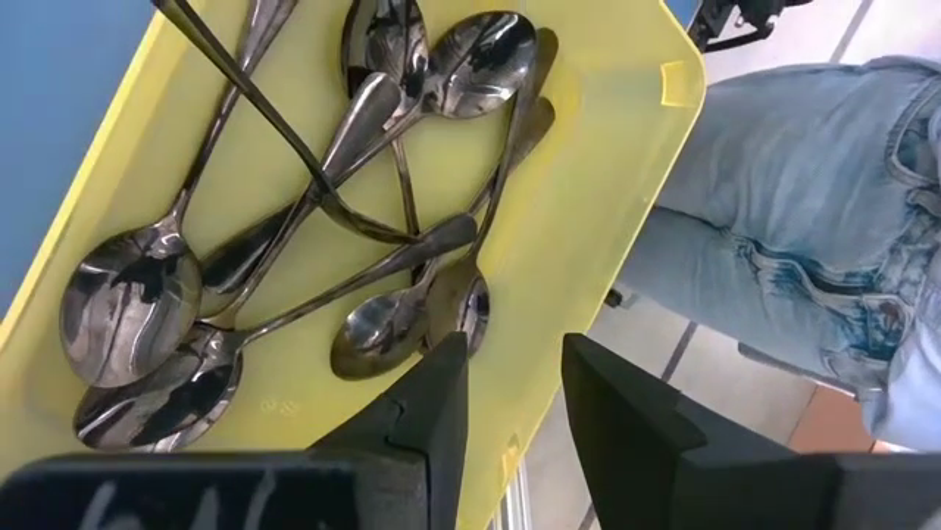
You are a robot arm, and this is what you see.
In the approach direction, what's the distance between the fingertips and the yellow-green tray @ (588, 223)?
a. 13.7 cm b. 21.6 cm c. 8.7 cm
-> a
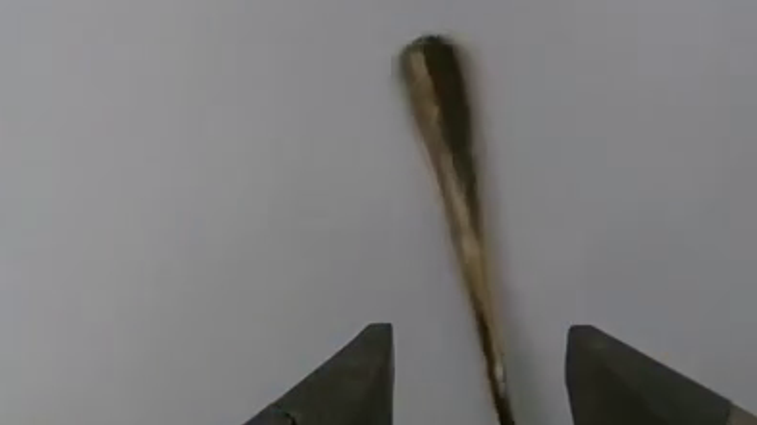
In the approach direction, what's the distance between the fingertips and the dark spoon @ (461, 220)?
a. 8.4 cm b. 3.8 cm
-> b
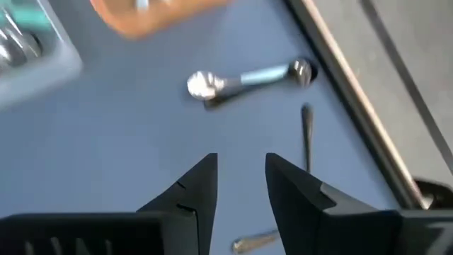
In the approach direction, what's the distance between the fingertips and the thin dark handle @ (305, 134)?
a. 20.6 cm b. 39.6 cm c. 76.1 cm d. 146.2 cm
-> a
